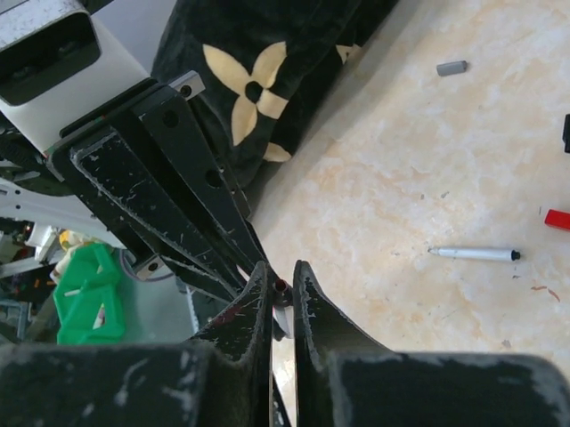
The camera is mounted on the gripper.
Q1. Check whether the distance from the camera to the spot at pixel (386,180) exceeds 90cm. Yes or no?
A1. no

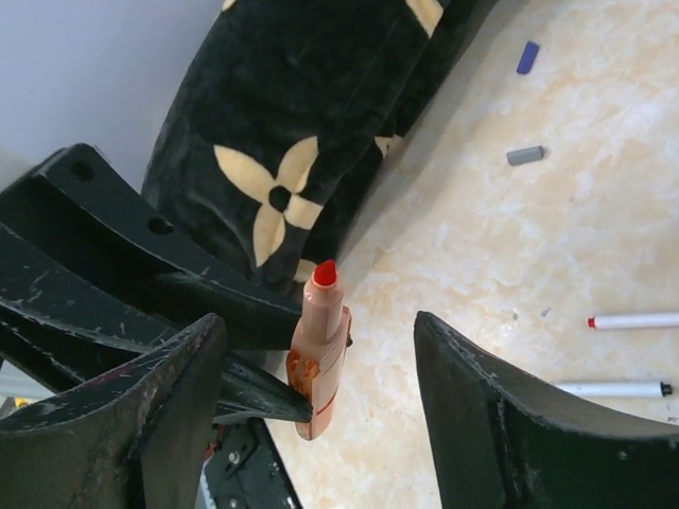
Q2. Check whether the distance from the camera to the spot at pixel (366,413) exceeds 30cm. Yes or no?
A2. yes

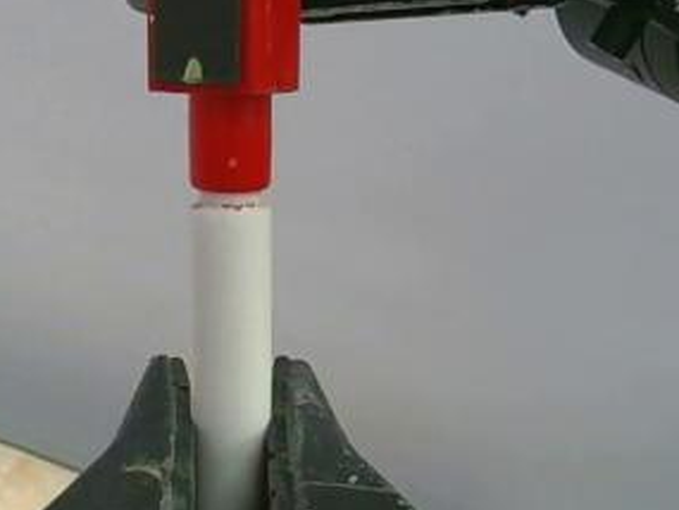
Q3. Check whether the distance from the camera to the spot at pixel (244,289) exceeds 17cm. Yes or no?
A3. no

